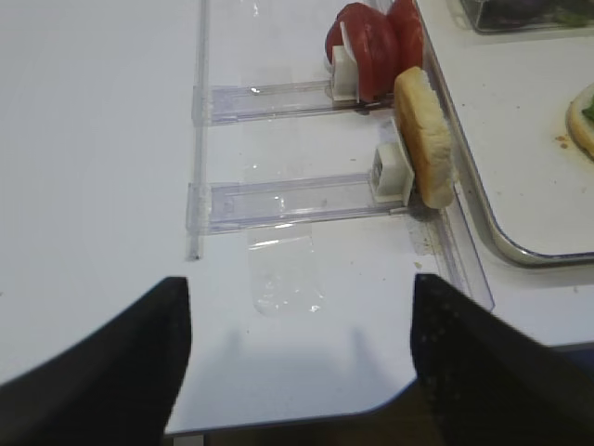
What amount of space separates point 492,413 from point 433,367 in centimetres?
2.8

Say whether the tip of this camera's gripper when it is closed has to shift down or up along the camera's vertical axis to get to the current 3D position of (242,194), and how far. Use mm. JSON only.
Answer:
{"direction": "up", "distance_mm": 33}

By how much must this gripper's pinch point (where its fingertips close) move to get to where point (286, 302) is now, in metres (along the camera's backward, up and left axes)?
(-0.165, -0.036, 0.008)

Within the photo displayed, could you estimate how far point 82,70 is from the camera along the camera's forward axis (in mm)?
412

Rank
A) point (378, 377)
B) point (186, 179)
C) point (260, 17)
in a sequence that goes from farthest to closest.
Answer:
1. point (260, 17)
2. point (186, 179)
3. point (378, 377)

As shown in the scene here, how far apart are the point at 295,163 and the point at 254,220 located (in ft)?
0.188

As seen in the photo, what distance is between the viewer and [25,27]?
45.0 centimetres

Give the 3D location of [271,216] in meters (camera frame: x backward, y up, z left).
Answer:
(-0.321, -0.011, 0.019)

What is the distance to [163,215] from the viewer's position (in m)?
0.324

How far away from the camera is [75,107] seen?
386 mm

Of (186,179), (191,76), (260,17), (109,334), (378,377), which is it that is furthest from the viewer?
(260,17)

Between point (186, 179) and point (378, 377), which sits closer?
point (378, 377)

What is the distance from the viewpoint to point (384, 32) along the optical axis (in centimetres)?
33.2

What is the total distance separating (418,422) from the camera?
24.8 cm

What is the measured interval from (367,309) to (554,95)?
242 millimetres

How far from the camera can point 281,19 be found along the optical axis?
1.457ft

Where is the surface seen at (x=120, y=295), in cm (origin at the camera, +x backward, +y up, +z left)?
(-29.2, -6.0, 11.4)

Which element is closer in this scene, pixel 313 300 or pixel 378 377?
pixel 378 377

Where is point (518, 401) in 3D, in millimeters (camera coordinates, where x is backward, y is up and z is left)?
(-67, -29, -32)

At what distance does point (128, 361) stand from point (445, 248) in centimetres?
25.5

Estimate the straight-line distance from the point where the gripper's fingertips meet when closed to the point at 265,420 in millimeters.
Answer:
159

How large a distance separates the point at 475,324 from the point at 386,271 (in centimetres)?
20.9

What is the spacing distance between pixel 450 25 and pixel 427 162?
0.228 meters

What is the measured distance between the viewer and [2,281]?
11.80 inches

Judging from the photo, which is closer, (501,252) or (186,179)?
(501,252)

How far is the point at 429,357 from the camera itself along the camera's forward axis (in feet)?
0.348

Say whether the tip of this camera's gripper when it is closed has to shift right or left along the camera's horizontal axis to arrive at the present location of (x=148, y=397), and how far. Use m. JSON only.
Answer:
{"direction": "left", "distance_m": 0.031}
